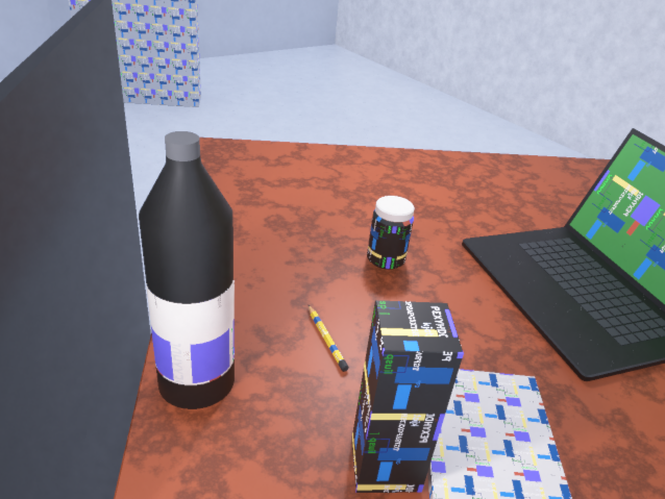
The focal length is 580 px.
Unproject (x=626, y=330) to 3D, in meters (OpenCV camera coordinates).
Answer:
(0.433, 0.120, 0.829)

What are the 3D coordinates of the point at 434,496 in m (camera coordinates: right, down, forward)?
(0.103, 0.250, 0.577)

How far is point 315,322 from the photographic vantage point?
796 millimetres

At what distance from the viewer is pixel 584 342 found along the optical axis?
0.801m

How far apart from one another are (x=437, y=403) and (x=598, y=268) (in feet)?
1.909

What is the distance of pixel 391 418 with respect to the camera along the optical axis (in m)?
0.527

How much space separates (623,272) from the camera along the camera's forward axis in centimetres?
95.0

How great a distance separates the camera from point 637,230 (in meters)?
0.943

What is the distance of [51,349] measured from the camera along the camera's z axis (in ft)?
2.678

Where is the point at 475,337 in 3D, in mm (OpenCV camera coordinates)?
(203, 124, 808)

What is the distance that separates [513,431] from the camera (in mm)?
652

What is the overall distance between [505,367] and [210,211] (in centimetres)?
45.1

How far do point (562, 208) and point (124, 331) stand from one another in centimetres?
95.8

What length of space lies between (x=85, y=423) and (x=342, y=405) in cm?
53.1

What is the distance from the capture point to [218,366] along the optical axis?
64.3 cm

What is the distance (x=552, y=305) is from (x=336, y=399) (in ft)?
1.265

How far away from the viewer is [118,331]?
1210 millimetres
